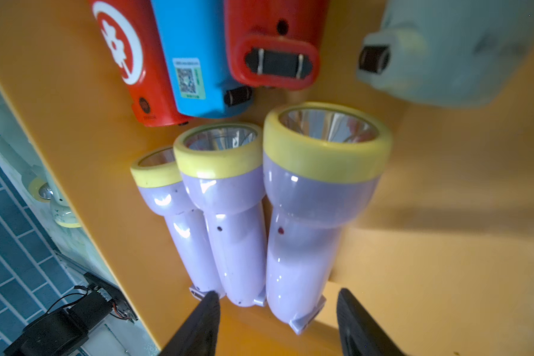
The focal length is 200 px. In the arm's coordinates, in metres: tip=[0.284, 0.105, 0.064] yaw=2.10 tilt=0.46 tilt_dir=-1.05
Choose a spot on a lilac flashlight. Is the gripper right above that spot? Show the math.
Lilac flashlight: at (306, 233)
Where the gripper would land: (284, 277)
Error right in the image: about 0.011 m
Error up in the image: about 0.034 m
Image right, in the arm's axes = (cos(yaw), sin(yaw)) = (cos(2.10), sin(2.10)) = (-0.505, 0.863)
Image up, in the arm's axes = (-sin(yaw), cos(yaw)) = (-0.863, -0.505)
Move = error right * image right + error up * image up = 0.011 * (-0.505, 0.863) + 0.034 * (-0.863, -0.505) = (-0.035, -0.008) m
New position = tip + move = (0.284, 0.105) + (-0.035, -0.008) = (0.249, 0.097) m
Length of the move = sqrt((-0.035)^2 + (-0.008)^2) = 0.036 m
Lined up (within 0.02 m)? 0.036 >= 0.02, so no
